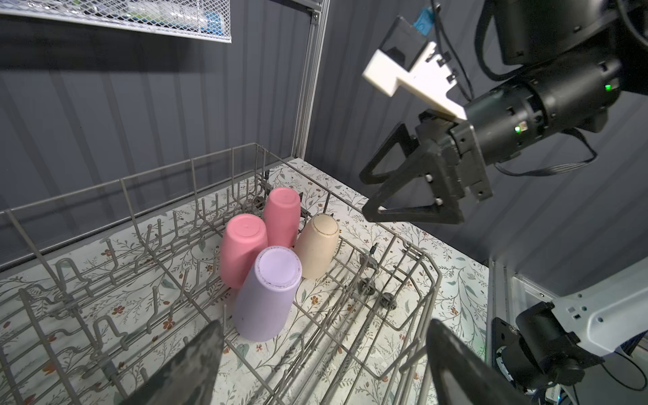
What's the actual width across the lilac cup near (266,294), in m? roughly 0.066 meters
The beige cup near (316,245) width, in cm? roughly 6.8 centimeters
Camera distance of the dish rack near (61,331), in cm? roughly 32.1 centimeters
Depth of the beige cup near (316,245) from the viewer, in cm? roughly 38.8 centimeters
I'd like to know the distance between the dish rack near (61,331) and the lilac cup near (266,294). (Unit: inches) roughly 12.4 inches
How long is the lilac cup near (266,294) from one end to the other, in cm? roughly 13.5 centimeters
